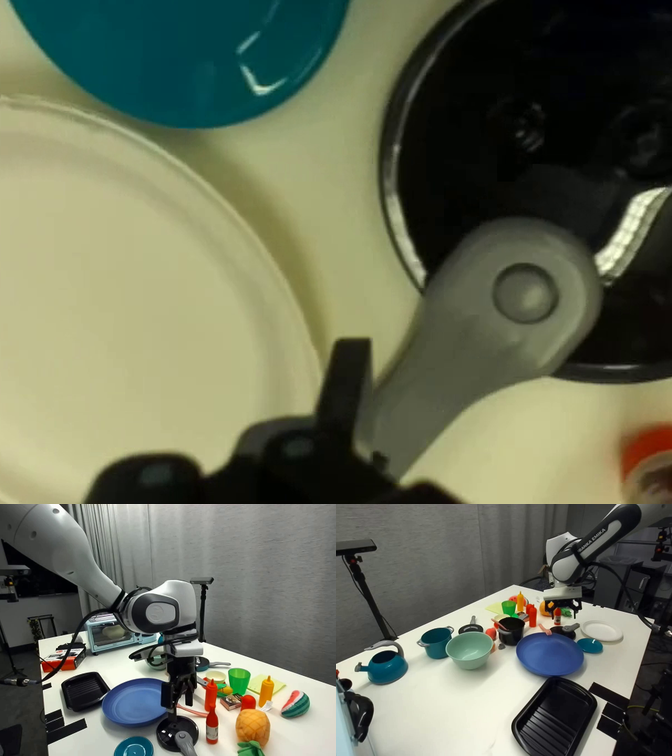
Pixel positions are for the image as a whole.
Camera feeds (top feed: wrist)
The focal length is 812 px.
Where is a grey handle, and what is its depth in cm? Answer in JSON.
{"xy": [485, 331], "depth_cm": 22.5}
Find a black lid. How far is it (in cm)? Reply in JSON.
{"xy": [604, 156], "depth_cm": 21.2}
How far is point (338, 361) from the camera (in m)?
0.143
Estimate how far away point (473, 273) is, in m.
0.220
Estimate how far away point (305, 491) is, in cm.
10.6
